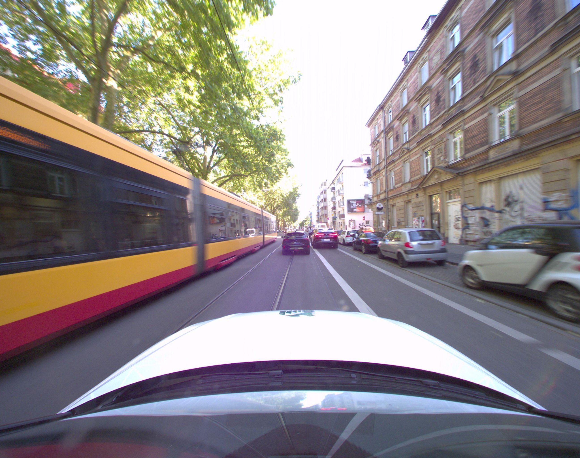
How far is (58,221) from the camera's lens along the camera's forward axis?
4.34m

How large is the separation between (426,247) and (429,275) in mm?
1468

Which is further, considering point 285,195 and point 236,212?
point 285,195

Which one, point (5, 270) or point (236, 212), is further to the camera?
point (236, 212)

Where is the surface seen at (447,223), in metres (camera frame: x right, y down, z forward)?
(10.75, -0.32, 15.22)

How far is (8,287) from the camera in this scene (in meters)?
2.26

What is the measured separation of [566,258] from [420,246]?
4601mm

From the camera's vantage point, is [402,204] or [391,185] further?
[391,185]

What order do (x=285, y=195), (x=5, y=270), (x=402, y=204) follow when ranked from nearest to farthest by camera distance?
(x=5, y=270) → (x=402, y=204) → (x=285, y=195)

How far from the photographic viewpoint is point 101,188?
5.28 metres

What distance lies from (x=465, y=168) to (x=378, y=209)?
39.2 ft

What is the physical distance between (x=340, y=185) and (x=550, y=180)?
43.7 metres

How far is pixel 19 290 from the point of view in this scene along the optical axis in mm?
2338

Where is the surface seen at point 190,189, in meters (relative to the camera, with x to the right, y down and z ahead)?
(-2.94, -1.06, 6.15)

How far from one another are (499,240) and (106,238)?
757 centimetres

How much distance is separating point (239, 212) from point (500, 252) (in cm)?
947

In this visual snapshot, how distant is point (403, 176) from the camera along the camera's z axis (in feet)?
68.8

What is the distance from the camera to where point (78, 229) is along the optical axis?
364cm

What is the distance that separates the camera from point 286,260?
10.8 metres

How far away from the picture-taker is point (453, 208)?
48.5 feet

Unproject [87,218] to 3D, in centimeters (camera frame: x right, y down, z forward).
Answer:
(-539, -24, 566)

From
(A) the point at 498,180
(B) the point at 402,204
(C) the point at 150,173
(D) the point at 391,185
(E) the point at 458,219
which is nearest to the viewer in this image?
(C) the point at 150,173

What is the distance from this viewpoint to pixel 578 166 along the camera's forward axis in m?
8.22
